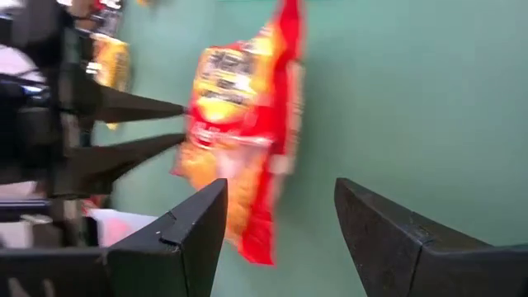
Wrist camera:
Operator: whats the distance to the red-and-yellow Maruchan beef packet at pixel (239,148) from the gripper fingers
Use metres.
Robot: 0.049
